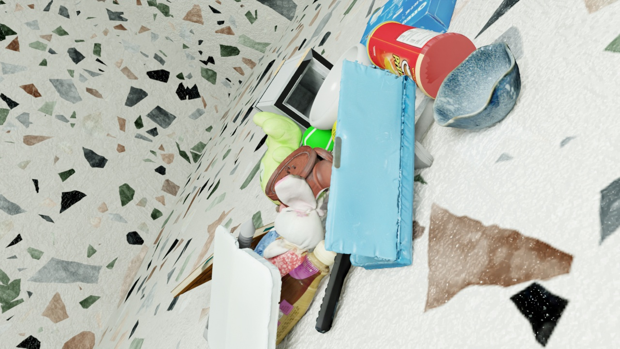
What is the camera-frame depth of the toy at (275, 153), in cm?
92.4
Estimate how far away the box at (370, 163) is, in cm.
53.1
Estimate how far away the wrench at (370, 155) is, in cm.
68.9
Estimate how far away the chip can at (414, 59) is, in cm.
66.8
